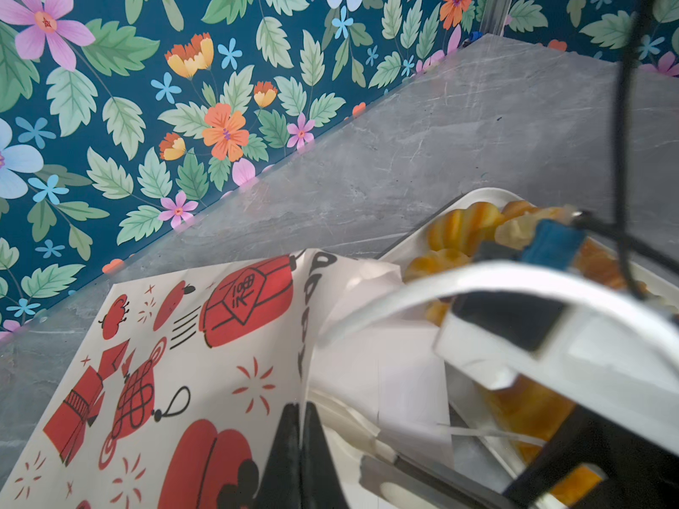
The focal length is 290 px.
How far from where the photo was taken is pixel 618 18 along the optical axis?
0.535m

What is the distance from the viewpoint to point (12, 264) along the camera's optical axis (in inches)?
12.67

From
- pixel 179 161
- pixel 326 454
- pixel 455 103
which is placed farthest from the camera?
pixel 455 103

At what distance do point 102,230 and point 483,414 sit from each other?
1.662 ft

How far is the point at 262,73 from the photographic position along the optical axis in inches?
15.99

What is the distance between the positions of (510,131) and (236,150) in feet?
1.355

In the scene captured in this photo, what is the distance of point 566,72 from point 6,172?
0.795m

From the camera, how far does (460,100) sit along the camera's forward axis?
510 mm

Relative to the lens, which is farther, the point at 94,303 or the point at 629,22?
the point at 629,22

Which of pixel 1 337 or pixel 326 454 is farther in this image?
pixel 1 337

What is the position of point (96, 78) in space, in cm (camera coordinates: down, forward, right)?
(-18.8, 29.0, -27.5)

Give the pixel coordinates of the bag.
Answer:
(183, 352)

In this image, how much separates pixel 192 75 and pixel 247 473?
1.367 feet

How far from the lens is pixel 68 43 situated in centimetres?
26.1

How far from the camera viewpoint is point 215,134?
408 mm

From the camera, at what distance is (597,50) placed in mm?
573

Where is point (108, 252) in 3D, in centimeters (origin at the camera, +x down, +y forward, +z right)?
(-0.4, 39.3, -35.6)

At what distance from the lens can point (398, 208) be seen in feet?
1.297
